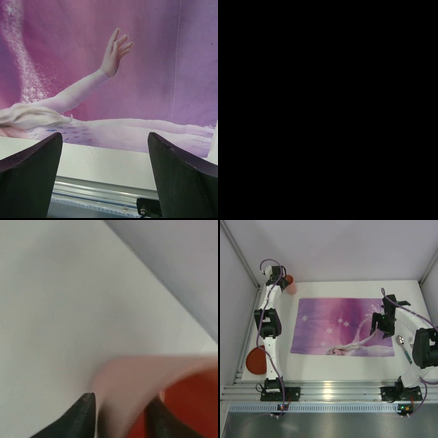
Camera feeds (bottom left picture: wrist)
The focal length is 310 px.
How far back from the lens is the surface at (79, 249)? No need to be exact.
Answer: About 23 centimetres
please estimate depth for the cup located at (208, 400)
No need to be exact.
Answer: About 18 centimetres
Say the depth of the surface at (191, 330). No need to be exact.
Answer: About 25 centimetres
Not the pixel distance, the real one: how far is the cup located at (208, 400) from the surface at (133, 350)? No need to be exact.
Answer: About 8 centimetres
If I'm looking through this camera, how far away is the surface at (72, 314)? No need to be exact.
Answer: About 22 centimetres
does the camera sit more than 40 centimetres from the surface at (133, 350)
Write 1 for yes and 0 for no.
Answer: 0
